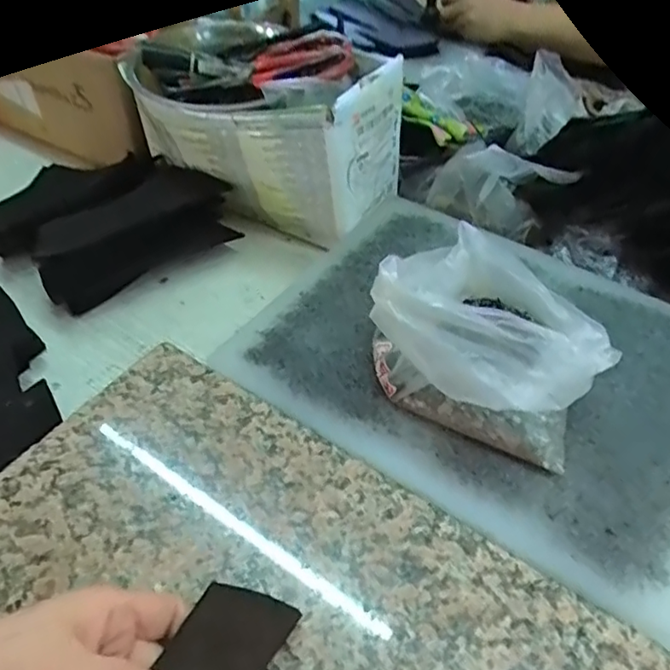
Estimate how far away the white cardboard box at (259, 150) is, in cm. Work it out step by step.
Edge pixels: (117, 66), (403, 66)
Physical size ~ 29.3 cm
Size in the image = 403 - 117 = 286 px
Focal length ~ 590 px
Distance = focal length * physical size / size in the image = 590 * 29.3 / 286 = 60.4 cm
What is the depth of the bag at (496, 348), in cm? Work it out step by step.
Edge pixels: (373, 282), (588, 391)
Physical size ~ 17.5 cm
Size in the image = sqrt((588 - 373)**2 + (391 - 282)**2) = 241 px
Distance = focal length * physical size / size in the image = 590 * 17.5 / 241 = 42.8 cm
